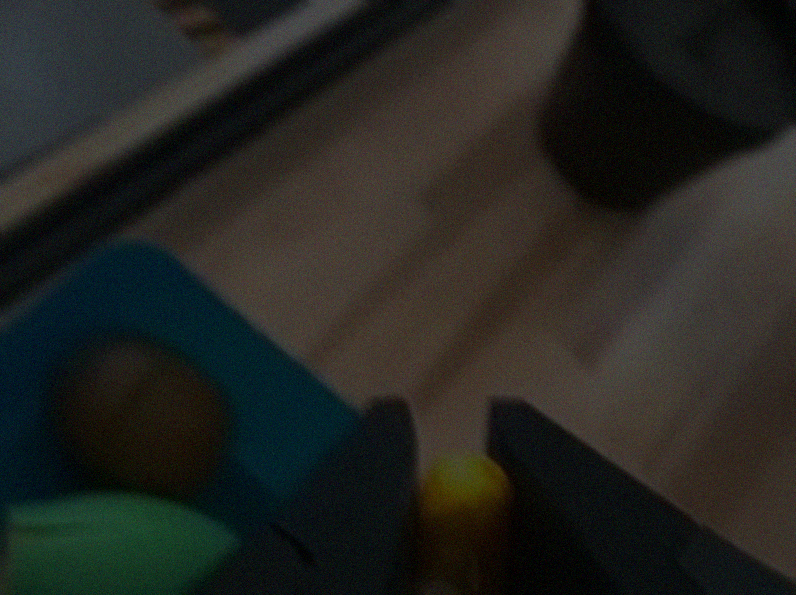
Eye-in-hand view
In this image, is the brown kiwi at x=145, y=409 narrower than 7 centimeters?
yes
